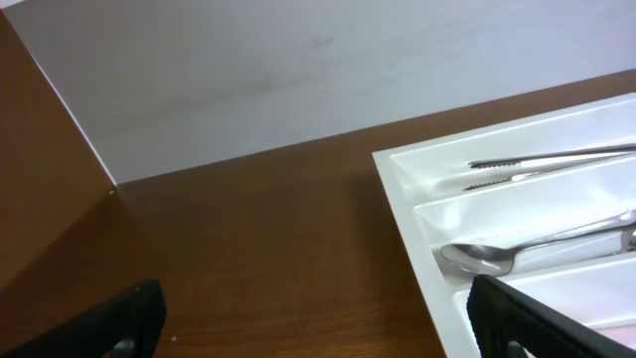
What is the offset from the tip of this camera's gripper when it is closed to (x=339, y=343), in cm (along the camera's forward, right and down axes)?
(16.5, 1.7, 9.9)

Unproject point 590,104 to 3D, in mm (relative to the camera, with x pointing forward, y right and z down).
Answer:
(373, 317, -87)

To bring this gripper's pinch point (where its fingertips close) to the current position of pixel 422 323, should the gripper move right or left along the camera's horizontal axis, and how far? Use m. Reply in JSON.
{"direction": "right", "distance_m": 0.084}

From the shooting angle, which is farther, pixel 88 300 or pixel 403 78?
pixel 403 78

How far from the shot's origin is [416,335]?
0.815 feet

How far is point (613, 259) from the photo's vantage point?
21.0 cm

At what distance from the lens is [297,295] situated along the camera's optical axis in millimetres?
314

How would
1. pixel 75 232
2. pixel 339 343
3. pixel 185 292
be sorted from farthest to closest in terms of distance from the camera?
pixel 75 232
pixel 185 292
pixel 339 343

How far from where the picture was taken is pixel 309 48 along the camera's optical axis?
551mm

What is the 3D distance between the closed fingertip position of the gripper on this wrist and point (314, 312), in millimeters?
215

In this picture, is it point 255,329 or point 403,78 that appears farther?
point 403,78

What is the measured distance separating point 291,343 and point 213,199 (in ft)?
1.044

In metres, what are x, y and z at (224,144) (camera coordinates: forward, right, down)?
(0.654, -0.193, -0.071)

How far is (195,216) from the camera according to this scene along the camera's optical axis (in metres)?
0.501

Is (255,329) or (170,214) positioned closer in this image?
(255,329)

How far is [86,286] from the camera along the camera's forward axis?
1.368 ft

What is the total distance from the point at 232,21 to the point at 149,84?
0.203 m

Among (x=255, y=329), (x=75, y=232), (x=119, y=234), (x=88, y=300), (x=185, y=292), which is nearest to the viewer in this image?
(x=255, y=329)

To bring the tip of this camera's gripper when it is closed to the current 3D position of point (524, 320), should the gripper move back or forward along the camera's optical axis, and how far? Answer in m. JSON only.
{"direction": "back", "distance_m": 0.024}

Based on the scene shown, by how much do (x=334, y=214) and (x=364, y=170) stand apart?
10.3 cm

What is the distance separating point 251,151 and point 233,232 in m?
0.257

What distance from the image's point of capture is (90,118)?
646 millimetres

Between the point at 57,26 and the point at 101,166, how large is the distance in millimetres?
277

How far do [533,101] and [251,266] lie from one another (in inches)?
20.00

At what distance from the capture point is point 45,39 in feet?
1.880

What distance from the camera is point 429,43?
533 millimetres

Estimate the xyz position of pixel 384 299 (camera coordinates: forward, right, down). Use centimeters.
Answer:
(28.4, 5.7, 10.6)
